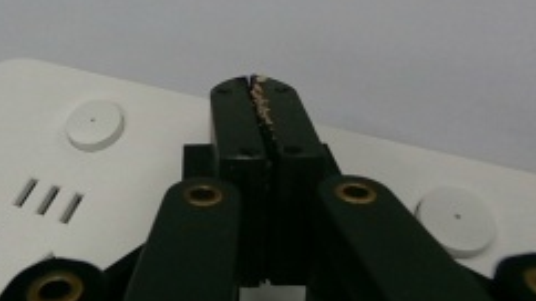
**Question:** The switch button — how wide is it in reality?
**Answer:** About 0.015 meters.

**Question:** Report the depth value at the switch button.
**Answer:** About 0.117 meters.

